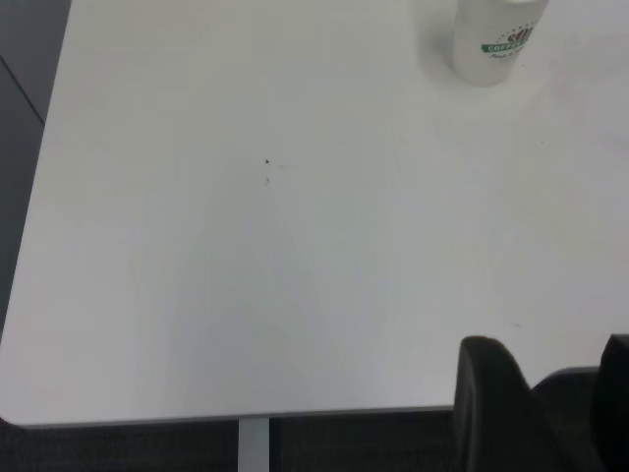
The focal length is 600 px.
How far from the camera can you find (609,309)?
499 millimetres

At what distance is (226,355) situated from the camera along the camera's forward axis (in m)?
0.49

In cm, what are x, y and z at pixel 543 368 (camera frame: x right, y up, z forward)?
(17.5, -9.8, 47.7)

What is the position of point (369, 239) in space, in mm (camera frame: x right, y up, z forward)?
(43, 3, 534)

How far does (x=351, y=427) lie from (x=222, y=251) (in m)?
0.78

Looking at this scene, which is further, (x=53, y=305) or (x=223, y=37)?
(x=223, y=37)

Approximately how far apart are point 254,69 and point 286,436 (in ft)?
2.64

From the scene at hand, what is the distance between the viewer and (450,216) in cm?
54.3

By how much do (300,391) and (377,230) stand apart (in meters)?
0.16

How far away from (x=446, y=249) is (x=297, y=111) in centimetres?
20.6

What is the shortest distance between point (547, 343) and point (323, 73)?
342 millimetres

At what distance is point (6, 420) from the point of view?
471 millimetres

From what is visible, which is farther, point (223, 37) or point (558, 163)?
point (223, 37)

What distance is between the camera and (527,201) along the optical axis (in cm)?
54.9

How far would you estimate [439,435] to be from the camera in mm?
1202

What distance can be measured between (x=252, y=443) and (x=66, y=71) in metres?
0.78

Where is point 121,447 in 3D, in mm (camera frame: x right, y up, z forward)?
(-401, -412, 1221)

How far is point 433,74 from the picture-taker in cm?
62.0

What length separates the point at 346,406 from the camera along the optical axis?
1.532 ft

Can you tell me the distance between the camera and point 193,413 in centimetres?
46.9

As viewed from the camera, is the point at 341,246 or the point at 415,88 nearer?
the point at 341,246

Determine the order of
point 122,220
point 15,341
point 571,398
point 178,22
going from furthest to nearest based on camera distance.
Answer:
point 571,398 > point 178,22 > point 122,220 > point 15,341

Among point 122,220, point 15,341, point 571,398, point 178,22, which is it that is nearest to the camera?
point 15,341
